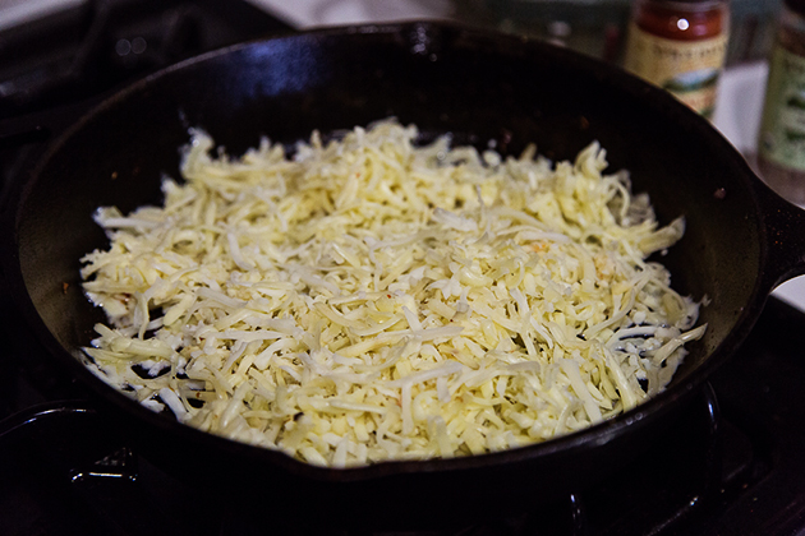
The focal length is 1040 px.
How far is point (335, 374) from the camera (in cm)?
35.5
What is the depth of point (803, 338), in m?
0.402
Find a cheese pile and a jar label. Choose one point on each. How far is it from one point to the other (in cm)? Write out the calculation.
Cheese pile: pixel (389, 299), depth ≈ 37.8 cm
Jar label: pixel (679, 65), depth ≈ 46.9 cm
Gap in the image plane ≈ 16.6 cm
Depth gap = 46.9 - 37.8 = 9.1 cm
Total distance = sqrt(gap in the image plane^2 + depth gap^2) = sqrt(16.6^2 + 9.1^2) = 18.9 cm
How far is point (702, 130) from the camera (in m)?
0.400
